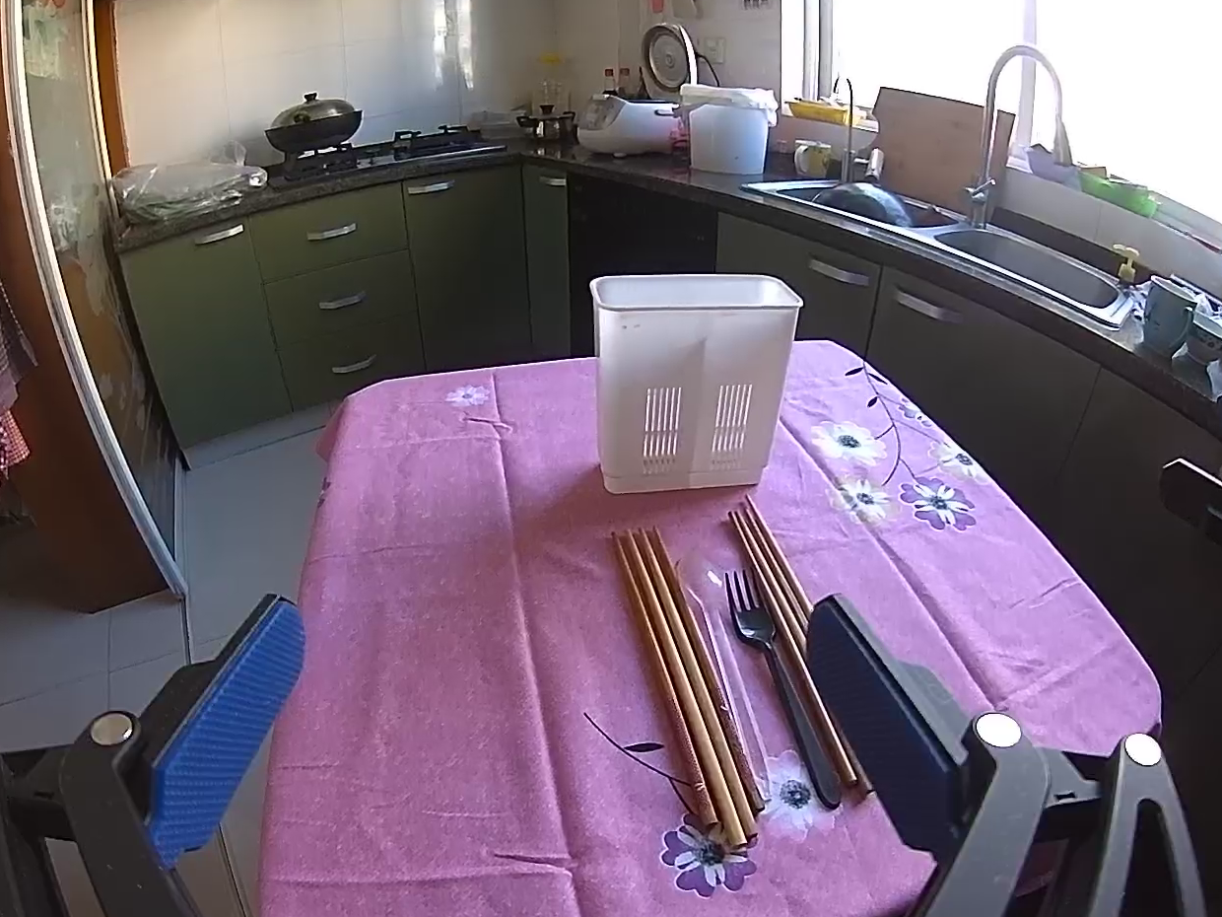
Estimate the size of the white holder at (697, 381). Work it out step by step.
True size ≈ 16.6 cm
Edges: (694, 274), (704, 489)
Size in pixels = sqrt((704 - 694)^2 + (489 - 274)^2) = 215 px
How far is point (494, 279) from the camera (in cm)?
196.8
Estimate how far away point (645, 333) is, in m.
0.39
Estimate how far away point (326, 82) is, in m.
1.82
